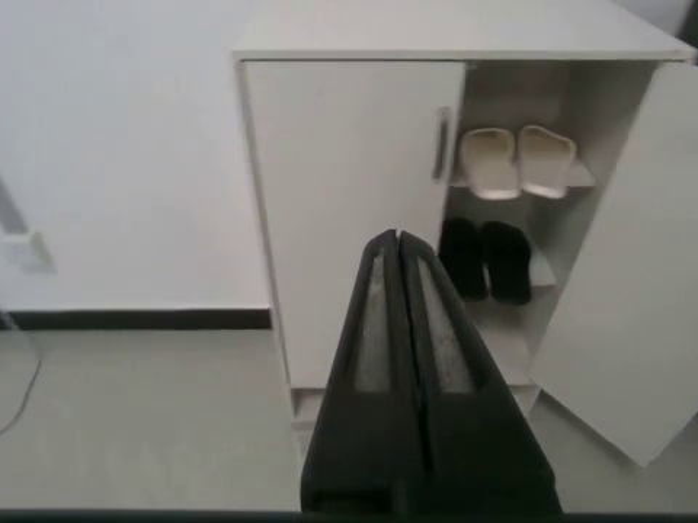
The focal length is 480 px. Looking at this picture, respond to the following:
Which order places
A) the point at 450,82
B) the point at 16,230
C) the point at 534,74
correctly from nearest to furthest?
the point at 450,82 < the point at 534,74 < the point at 16,230

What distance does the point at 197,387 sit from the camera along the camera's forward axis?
0.965 meters

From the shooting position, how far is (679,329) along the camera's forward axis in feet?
1.978

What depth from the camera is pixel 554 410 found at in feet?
3.120

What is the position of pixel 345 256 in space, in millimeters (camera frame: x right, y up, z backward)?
(-4, 7, -615)

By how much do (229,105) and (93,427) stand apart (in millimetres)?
651

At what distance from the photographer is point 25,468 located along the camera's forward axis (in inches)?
33.48

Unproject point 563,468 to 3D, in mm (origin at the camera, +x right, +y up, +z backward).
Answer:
(397, -383, -867)

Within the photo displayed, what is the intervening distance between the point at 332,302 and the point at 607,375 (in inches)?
17.09

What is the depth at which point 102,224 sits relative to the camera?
888mm

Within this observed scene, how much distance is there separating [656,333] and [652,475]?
1.338ft

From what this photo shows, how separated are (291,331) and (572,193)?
0.460 meters

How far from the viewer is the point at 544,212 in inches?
31.16

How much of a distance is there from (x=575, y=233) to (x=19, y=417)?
1041mm

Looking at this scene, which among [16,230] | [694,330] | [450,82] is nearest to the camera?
[450,82]

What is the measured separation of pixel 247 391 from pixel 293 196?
545 millimetres

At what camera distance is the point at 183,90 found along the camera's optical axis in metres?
0.729

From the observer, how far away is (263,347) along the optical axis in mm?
1032

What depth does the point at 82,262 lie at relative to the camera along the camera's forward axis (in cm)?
94.8

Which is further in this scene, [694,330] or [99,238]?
[99,238]

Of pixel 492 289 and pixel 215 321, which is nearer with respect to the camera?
pixel 492 289

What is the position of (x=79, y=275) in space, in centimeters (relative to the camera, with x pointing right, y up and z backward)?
(-54.2, -2.8, -97.1)

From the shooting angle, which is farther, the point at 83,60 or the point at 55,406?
the point at 55,406
